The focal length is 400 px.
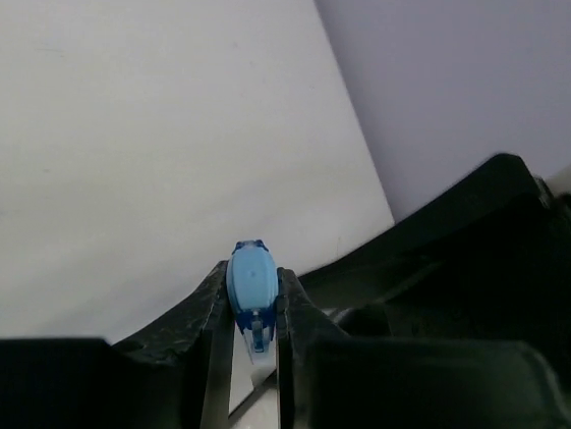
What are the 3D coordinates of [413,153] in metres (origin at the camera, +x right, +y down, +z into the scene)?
(0.251, -0.119, 0.795)

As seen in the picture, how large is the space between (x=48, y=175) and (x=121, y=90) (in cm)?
12.3

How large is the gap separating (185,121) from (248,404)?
0.318 metres

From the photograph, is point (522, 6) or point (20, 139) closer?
point (20, 139)

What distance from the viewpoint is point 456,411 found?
0.100ft

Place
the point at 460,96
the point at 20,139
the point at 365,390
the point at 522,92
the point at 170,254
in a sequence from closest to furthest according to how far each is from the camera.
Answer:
the point at 365,390 → the point at 20,139 → the point at 170,254 → the point at 522,92 → the point at 460,96

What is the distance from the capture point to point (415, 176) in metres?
0.807

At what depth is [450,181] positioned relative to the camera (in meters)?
0.772

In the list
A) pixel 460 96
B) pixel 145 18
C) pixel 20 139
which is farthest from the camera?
pixel 460 96

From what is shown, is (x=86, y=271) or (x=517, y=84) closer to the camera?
(x=86, y=271)

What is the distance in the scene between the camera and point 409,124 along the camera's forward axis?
0.785 metres

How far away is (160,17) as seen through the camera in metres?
0.462

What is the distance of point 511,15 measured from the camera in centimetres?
65.2

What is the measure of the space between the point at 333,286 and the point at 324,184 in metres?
0.467

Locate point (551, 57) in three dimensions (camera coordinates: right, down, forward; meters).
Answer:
(0.413, -0.244, 0.639)

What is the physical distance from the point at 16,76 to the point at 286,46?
433 millimetres

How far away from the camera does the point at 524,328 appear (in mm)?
143

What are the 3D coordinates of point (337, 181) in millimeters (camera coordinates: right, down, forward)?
(86, -54, 676)

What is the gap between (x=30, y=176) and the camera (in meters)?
0.311

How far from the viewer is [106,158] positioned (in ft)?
1.200

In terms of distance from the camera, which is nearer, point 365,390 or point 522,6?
point 365,390

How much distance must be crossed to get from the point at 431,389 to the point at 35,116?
0.379 metres

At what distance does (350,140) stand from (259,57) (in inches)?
9.62
